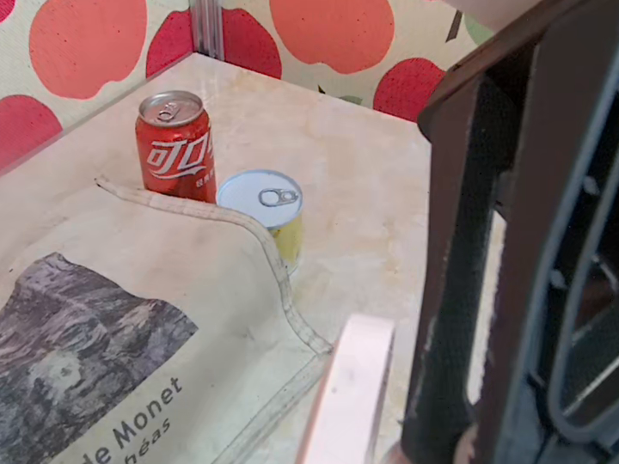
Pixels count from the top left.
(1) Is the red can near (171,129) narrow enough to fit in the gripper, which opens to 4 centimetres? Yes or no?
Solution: no
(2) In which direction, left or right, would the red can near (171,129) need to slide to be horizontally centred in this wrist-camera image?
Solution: right
